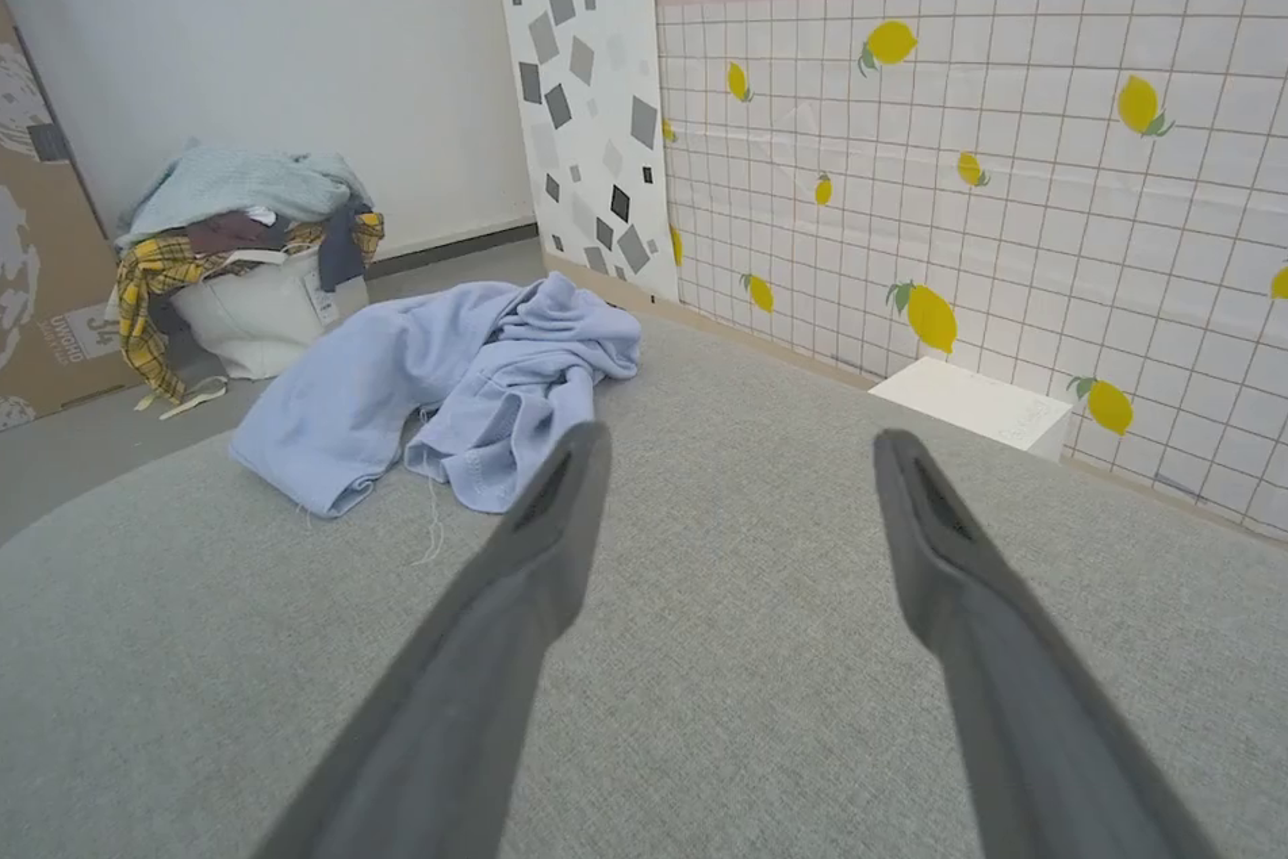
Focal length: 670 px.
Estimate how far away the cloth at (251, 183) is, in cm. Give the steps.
Actual size ≈ 39.6 cm
Edge pixels: (139, 200), (350, 169)
Size in the image = sqrt((350 - 139)^2 + (200 - 169)^2) = 213 px
Distance = focal length * actual size / size in the image = 670 * 39.6 / 213 = 124.6 cm
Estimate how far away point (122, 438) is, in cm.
121.1
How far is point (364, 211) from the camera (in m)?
1.383
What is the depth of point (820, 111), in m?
0.973
